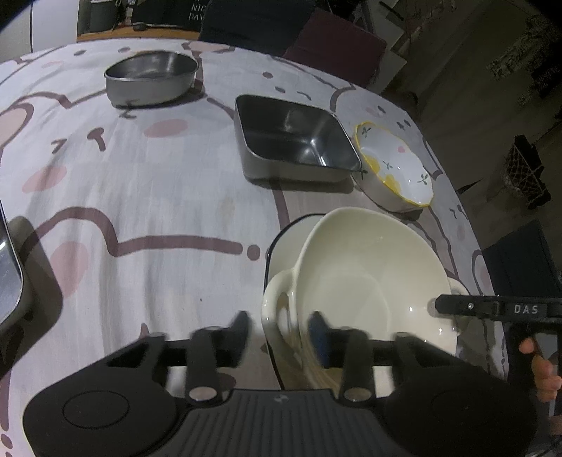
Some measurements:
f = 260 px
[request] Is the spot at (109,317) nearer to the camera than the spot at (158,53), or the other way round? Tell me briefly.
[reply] The spot at (109,317), by the look of it.
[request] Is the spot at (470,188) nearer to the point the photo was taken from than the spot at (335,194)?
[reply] No.
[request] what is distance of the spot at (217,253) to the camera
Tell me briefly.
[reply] Roughly 21.5 cm from the viewpoint.
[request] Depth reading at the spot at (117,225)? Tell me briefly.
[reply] Maybe 18.8 cm.
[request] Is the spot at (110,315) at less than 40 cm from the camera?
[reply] Yes.
